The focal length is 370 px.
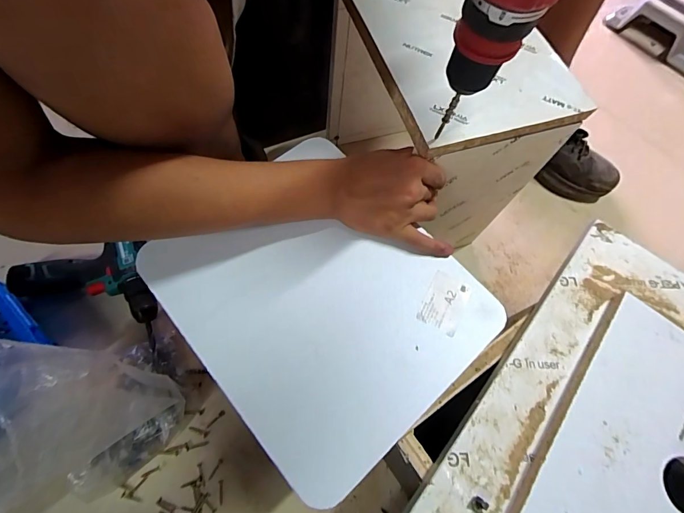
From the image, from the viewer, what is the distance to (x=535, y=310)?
1.386 ft

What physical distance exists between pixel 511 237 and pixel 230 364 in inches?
22.14

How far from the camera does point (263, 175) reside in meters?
0.331

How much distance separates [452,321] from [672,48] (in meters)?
1.001

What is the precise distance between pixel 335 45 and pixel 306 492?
1.862ft

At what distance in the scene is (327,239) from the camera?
1.290ft

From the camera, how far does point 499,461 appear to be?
1.146 ft

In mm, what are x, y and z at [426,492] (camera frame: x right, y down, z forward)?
(74, 210, 334)

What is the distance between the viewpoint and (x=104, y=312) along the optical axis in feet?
1.817

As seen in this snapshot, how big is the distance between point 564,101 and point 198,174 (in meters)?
0.382

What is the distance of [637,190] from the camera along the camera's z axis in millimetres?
769

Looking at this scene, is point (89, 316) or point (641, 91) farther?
point (641, 91)

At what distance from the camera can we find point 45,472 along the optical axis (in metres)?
0.352

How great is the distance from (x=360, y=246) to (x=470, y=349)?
5.81 inches

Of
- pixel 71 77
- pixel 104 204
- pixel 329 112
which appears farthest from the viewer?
pixel 329 112

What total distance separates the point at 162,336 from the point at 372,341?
0.356 m

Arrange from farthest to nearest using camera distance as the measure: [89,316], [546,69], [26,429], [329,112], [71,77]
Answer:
1. [329,112]
2. [89,316]
3. [546,69]
4. [26,429]
5. [71,77]

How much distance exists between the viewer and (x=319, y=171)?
35.6 cm

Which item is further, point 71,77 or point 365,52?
point 365,52

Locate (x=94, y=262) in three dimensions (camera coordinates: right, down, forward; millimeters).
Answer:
(-396, 9, 562)

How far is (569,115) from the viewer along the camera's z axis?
15.66 inches

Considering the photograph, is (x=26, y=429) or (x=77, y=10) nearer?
(x=77, y=10)

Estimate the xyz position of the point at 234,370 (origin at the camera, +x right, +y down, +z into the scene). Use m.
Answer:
(-0.101, 0.106, 0.336)
